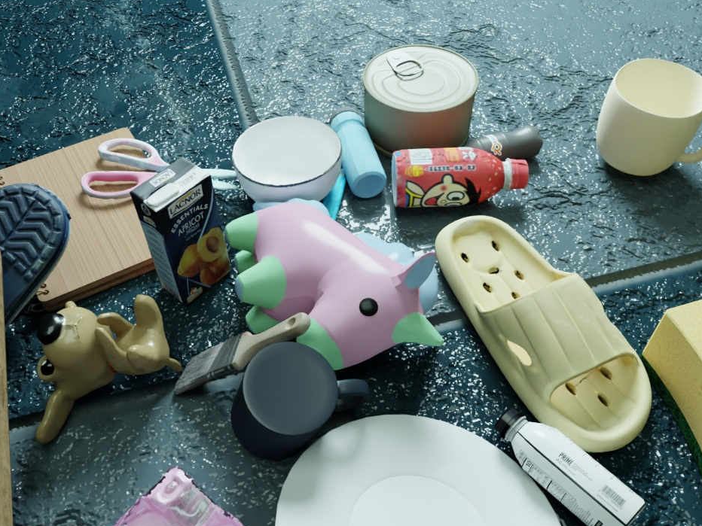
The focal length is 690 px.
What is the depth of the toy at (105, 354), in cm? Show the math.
Opposite edges: (35, 438), (178, 361)
True size across the line of sight ≈ 13.5 cm
Size in pixels = √((178 - 35)² + (438 - 361)²) = 162 px
Depth = focal length × true size / size in pixels = 690 × 13.5 / 162 = 57.5 cm
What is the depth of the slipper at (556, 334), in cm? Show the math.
Opposite edges: (468, 216), (625, 445)
True size across the line of sight ≈ 24.2 cm
Size in pixels = √((625 - 468)² + (445 - 216)²) = 278 px
Depth = focal length × true size / size in pixels = 690 × 24.2 / 278 = 60.1 cm
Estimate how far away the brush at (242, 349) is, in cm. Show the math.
Opposite edges: (174, 387), (310, 319)
True size across the line of sight ≈ 12.4 cm
Size in pixels = √((310 - 174)² + (387 - 319)²) = 152 px
Depth = focal length × true size / size in pixels = 690 × 12.4 / 152 = 56.3 cm
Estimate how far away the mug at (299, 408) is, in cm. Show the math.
Opposite edges: (257, 456), (359, 379)
True size across the line of sight ≈ 10.0 cm
Size in pixels = √((359 - 257)² + (456 - 379)²) = 128 px
Depth = focal length × true size / size in pixels = 690 × 10.0 / 128 = 53.9 cm
